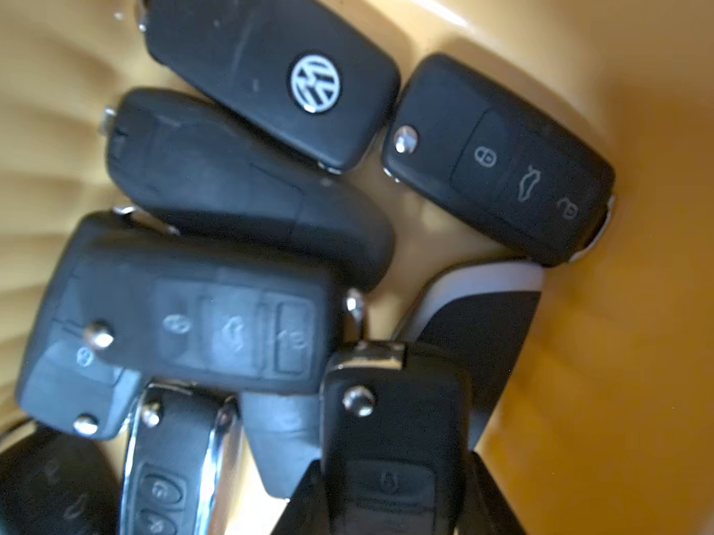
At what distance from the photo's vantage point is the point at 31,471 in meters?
0.104

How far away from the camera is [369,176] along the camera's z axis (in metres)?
0.104

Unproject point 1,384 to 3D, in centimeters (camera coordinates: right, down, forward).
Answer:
(-9.2, 2.8, 9.6)

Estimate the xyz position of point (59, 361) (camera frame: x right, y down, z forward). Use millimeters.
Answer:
(-77, 23, 95)

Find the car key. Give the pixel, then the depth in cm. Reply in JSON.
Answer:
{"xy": [389, 485], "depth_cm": 7.3}

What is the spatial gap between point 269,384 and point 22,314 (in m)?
0.066

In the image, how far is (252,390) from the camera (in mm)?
88

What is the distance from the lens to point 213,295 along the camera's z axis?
8.2cm

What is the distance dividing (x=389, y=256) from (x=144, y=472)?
9.1cm

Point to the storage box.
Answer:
(630, 346)

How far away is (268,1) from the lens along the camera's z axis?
8.2cm

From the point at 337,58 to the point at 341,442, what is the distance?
8.2 centimetres

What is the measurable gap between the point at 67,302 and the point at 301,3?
8.9 centimetres

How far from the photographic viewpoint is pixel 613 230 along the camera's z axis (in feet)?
0.306

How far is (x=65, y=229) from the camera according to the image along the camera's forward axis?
3.75 inches

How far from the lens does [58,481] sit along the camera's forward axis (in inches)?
4.27
